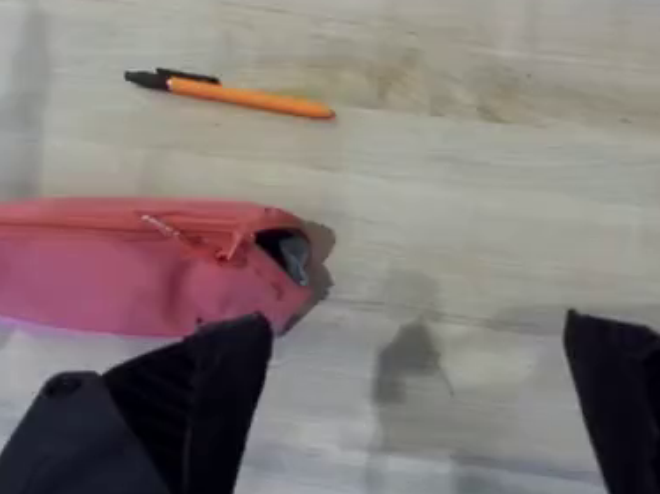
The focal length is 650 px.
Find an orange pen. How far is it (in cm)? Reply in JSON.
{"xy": [177, 82], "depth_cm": 43.8}
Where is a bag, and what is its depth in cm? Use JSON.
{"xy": [106, 265], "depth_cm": 35.9}
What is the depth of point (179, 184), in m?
0.440
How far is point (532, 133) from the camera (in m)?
0.428
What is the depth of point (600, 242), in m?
0.419
